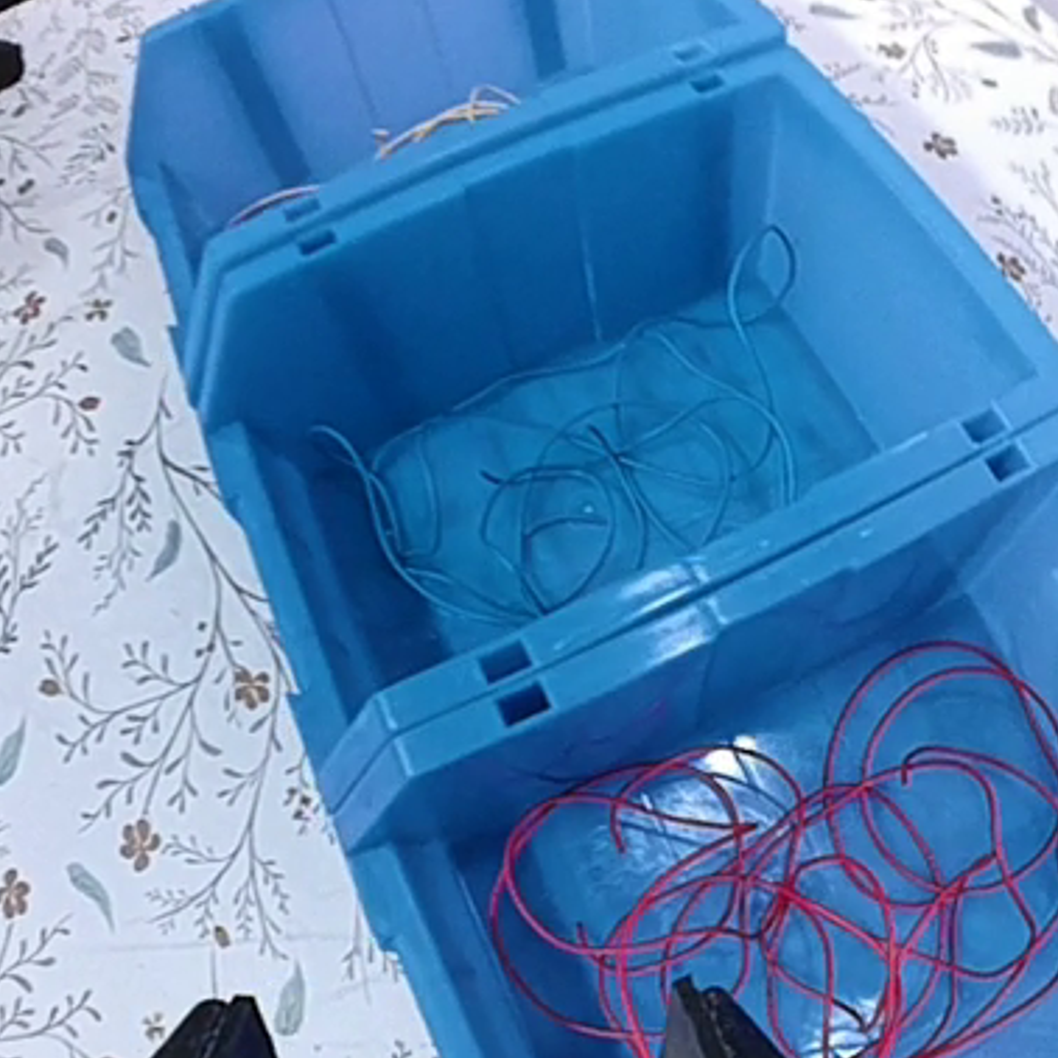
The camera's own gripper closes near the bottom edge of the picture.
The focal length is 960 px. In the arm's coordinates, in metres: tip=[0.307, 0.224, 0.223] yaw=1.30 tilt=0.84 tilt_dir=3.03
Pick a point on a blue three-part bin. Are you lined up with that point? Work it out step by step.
Blue three-part bin: at (675, 228)
Spot straight below the gripper: (576, 956)
Error right in the image ≈ 0.057 m
Error up in the image ≈ 0.241 m
Image right, in the arm's axes = (cos(yaw), sin(yaw)) = (cos(1.30), sin(1.30)) = (0.267, 0.964)
Image up, in the arm's axes = (-sin(yaw), cos(yaw)) = (-0.964, 0.267)
Move = error right · image right + error up · image up = 0.057 · (0.267, 0.964) + 0.241 · (-0.964, 0.267) = (-0.217, 0.119) m
Target = tip + move = (0.307, 0.224) + (-0.217, 0.119) = (0.090, 0.343) m
Length of the move = √((-0.217)² + 0.119²) = 0.247 m
Lined up (within 0.02 m)? 0.247 ≥ 0.02, so no
